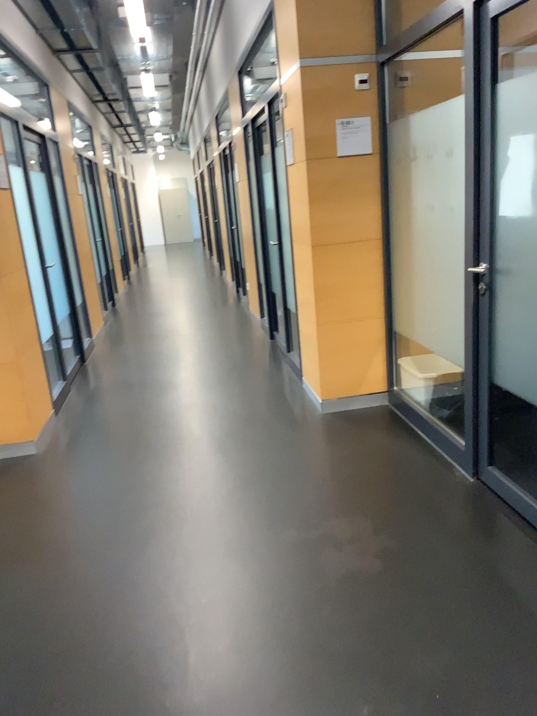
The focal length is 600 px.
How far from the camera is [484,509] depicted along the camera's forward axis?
2619 mm

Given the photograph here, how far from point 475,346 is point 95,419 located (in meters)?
2.65

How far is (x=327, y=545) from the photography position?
2457 millimetres

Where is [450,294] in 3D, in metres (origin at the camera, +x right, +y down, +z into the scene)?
(1.11, -0.38, 3.68)

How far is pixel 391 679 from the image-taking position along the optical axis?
5.78 feet

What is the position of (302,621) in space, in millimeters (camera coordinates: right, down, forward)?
(110, 900, 2033)

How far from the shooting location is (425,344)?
3799 millimetres

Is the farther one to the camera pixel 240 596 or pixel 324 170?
pixel 324 170

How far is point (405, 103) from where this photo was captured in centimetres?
355

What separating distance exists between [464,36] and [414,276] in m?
1.53

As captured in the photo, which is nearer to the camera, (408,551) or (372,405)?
(408,551)

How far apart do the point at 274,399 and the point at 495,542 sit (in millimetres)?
2130

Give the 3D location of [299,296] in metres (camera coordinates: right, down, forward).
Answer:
(0.19, -0.38, 3.79)

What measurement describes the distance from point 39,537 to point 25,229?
263 centimetres

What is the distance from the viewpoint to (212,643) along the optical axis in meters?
1.96

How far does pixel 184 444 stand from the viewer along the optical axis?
142 inches

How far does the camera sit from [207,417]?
4.05 meters

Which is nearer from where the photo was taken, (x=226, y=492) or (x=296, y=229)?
(x=226, y=492)

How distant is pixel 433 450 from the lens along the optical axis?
321 centimetres

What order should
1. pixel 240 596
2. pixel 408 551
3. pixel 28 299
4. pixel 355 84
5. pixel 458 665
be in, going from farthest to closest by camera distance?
pixel 28 299 > pixel 355 84 > pixel 408 551 > pixel 240 596 > pixel 458 665

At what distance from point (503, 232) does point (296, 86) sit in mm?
1617

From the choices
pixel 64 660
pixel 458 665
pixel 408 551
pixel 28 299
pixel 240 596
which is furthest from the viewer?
pixel 28 299

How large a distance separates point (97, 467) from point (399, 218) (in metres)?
2.32
